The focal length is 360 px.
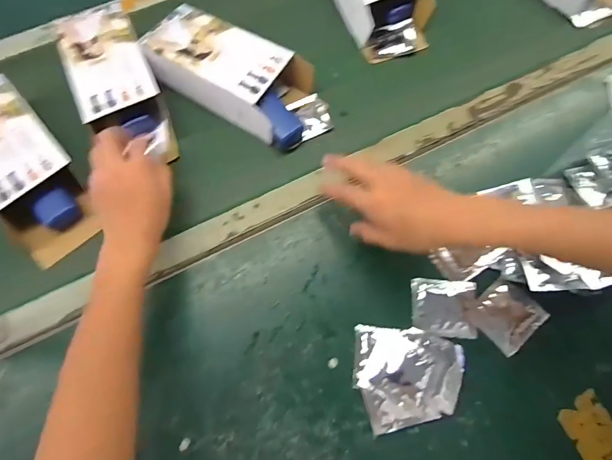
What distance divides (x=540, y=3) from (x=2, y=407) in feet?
2.936

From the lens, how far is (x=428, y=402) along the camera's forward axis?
1.218ft

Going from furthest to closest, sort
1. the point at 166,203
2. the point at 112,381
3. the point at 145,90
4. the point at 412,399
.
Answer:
the point at 145,90, the point at 166,203, the point at 412,399, the point at 112,381

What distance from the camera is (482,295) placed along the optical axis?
41.5 centimetres

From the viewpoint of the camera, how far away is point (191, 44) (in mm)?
490

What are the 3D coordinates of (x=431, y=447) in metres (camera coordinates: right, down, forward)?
(0.125, 0.216, 0.359)

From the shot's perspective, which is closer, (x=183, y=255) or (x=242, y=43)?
(x=183, y=255)

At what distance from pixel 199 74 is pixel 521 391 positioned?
20.90 inches

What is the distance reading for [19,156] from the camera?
1.431ft

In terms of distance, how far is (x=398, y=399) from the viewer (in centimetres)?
37.0

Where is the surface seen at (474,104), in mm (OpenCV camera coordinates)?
(235, -175, 502)

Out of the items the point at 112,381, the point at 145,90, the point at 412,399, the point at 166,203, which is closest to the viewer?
the point at 112,381

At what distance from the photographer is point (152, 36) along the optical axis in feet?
1.609

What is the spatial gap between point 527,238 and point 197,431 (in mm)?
367

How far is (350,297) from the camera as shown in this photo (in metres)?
0.412

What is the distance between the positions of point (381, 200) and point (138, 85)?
350mm

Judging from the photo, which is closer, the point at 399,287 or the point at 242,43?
the point at 399,287

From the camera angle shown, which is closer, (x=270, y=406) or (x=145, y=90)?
(x=270, y=406)

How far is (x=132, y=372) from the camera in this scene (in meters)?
0.314

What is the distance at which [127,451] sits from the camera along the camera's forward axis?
0.931 ft

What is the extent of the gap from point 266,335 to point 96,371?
0.565 feet

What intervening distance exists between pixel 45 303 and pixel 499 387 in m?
0.519

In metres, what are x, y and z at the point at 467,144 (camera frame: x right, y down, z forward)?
(0.216, -0.114, 0.480)
